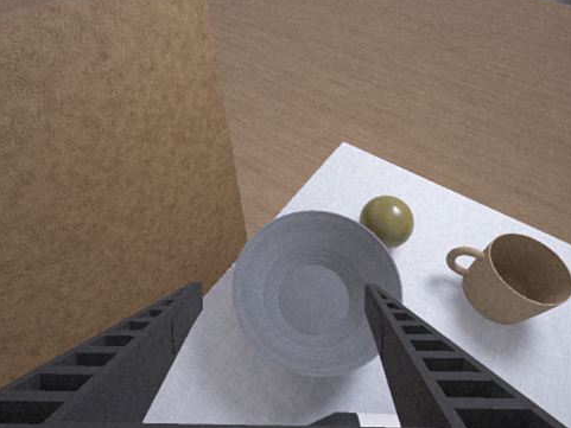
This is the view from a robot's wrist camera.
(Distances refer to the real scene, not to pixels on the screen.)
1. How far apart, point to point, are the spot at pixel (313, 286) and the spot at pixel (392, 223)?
0.116m.
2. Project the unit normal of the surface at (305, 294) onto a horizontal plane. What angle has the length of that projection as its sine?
0°.
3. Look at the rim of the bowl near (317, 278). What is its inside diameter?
0.166m.
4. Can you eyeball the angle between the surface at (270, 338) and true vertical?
40°.
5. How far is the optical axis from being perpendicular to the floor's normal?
55°.
